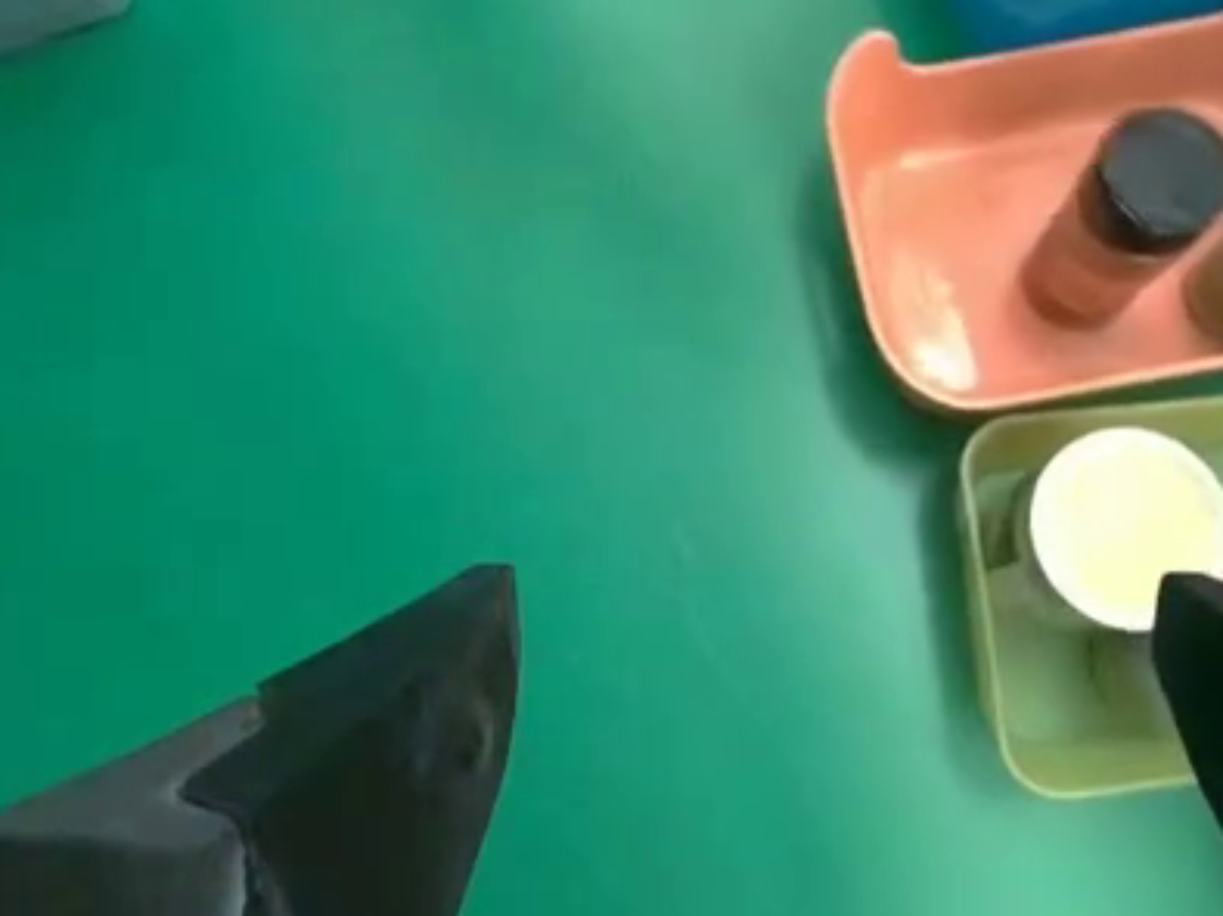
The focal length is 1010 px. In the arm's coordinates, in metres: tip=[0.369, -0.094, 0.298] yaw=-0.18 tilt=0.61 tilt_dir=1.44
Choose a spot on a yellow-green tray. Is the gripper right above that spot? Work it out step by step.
Yellow-green tray: at (1056, 706)
Going straight down, the gripper lands at: (814, 668)
Error right in the picture ≈ 0.093 m
Error up in the picture ≈ -0.015 m
Picture right, in the arm's axes = (cos(yaw), sin(yaw)) = (cos(-0.18), sin(-0.18)) = (0.984, -0.179)
Picture up, in the arm's axes = (-sin(yaw), cos(yaw)) = (0.179, 0.984)
Move = error right · picture right + error up · picture up = 0.093 · (0.984, -0.179) + (-0.015) · (0.179, 0.984) = (0.089, -0.031) m
New position = tip + move = (0.369, -0.094) + (0.089, -0.031) = (0.458, -0.125) m
Distance to move = √(0.089² + (-0.031)²) = 0.094 m
Lined up (within 0.02 m)? 0.094 ≥ 0.02, so no
